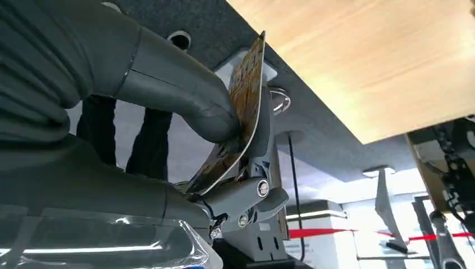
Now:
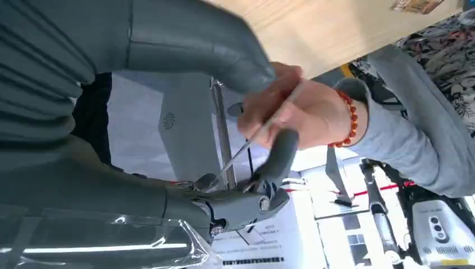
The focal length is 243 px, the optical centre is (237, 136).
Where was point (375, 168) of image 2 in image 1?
[446, 215]
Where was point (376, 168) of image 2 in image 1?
[447, 215]
